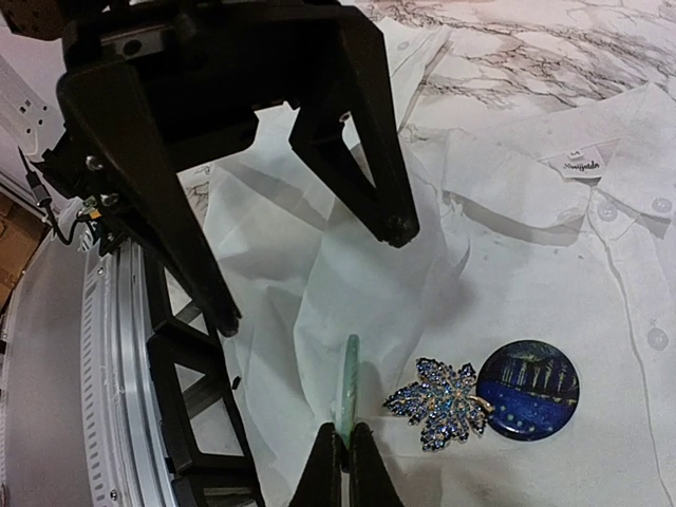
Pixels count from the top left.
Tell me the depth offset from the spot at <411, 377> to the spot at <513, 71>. Along the optical axis, the spot at <513, 71> is offset behind the spot at <411, 377> by 3.2 in.
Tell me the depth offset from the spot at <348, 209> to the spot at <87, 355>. Along the optical axis, the spot at <87, 355> is offset behind the spot at <348, 209> by 7.2 in.
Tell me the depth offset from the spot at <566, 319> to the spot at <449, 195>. Along the optical axis, the spot at <449, 195> is offset behind the spot at <566, 319> by 2.4 in.
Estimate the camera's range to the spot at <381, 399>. Seen from the camera, the spot at <381, 399> lies at a depth of 5.6 in.
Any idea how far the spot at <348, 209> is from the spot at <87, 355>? The spot at <348, 209> and the spot at <87, 355> sit about 14.6 in from each other.
